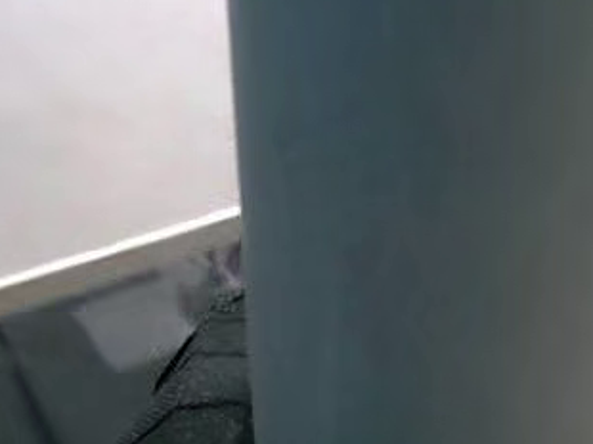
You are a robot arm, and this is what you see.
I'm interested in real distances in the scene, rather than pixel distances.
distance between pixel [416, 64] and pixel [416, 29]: 0.2 cm.
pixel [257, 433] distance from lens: 6.2 cm.
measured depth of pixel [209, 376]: 7.3 cm.
